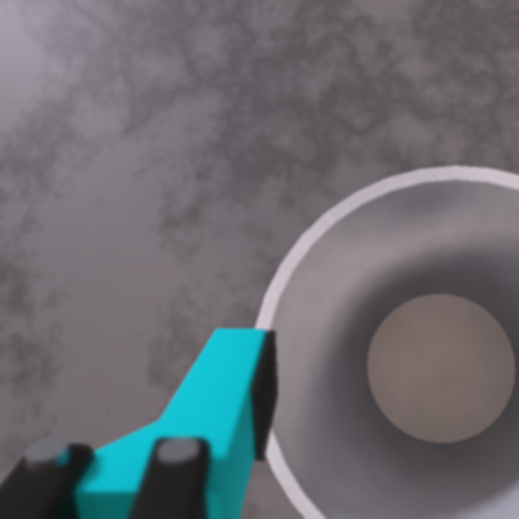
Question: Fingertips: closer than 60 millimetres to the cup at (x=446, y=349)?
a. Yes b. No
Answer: b.

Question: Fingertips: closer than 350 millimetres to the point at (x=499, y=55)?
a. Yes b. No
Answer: a.

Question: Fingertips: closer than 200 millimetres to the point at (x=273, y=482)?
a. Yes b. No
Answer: a.

